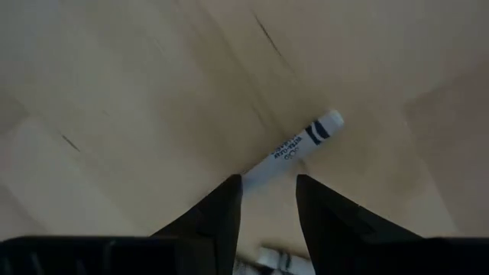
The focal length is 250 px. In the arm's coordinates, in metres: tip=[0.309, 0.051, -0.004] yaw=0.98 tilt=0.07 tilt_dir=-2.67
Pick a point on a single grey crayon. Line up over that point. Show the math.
Single grey crayon: at (300, 145)
Spot straight below the gripper: (270, 175)
Error right in the image ≈ 0.012 m
Error up in the image ≈ 0.016 m
Image right, in the arm's axes = (cos(yaw), sin(yaw)) = (cos(0.98), sin(0.98)) = (0.557, 0.830)
Image up, in the arm's axes = (-sin(yaw), cos(yaw)) = (-0.830, 0.557)
Move = error right · image right + error up · image up = 0.012 · (0.557, 0.830) + 0.016 · (-0.830, 0.557) = (-0.007, 0.019) m
Target = tip + move = (0.309, 0.051) + (-0.007, 0.019) = (0.302, 0.070) m
Length of the move = √((-0.007)² + 0.019²) = 0.02025 m
Lined up before moving (within 0.02 m)? 0.02025 ≥ 0.02, so no
